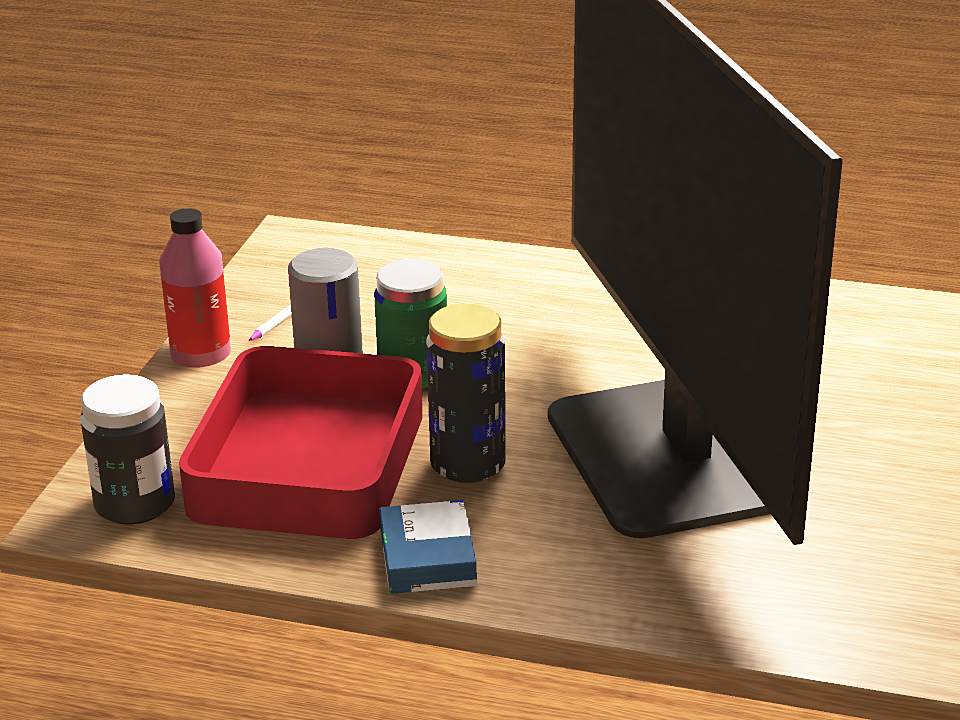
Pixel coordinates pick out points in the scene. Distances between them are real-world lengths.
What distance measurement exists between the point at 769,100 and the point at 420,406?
52.0 centimetres

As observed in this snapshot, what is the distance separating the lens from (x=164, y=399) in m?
1.703

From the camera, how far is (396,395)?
168.3 cm

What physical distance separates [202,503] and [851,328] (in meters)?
0.691

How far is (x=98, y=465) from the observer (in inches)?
59.09

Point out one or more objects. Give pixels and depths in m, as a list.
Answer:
- bottle (194,293): 1.710 m

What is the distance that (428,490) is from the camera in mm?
1571

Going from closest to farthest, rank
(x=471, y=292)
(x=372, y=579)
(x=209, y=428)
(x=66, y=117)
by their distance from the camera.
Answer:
(x=372, y=579) < (x=209, y=428) < (x=471, y=292) < (x=66, y=117)

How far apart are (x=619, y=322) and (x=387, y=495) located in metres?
0.388

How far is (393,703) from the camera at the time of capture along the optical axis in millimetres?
2358

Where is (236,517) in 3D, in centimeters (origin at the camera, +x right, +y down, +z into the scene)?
(-20.8, 13.5, 152.1)

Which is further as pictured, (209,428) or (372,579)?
(209,428)

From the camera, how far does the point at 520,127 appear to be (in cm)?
393.4

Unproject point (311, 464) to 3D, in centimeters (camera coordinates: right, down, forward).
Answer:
(-15.2, 9.4, 160.2)

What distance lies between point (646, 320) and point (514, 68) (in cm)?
271.4

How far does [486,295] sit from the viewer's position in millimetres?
1868

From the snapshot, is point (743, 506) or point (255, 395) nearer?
point (743, 506)

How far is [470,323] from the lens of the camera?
4.988ft
